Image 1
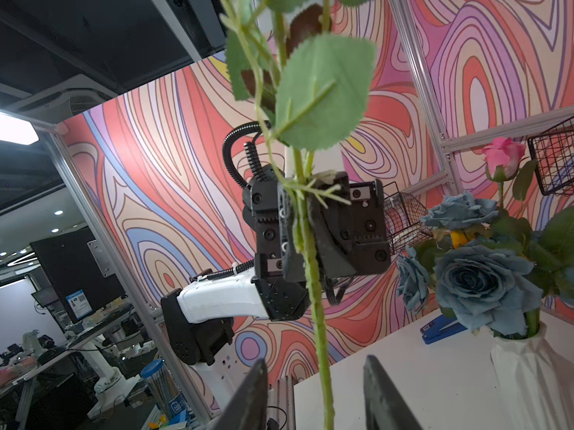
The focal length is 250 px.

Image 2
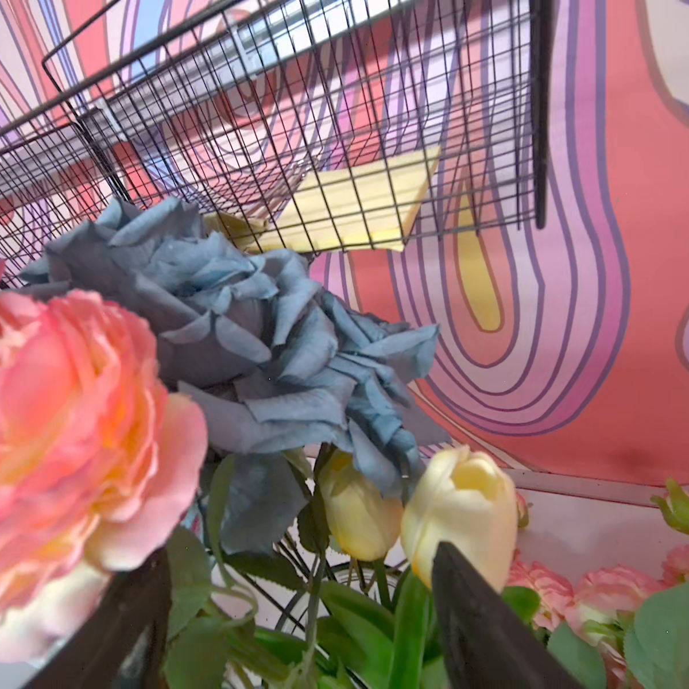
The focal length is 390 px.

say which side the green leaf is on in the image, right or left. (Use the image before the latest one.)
right
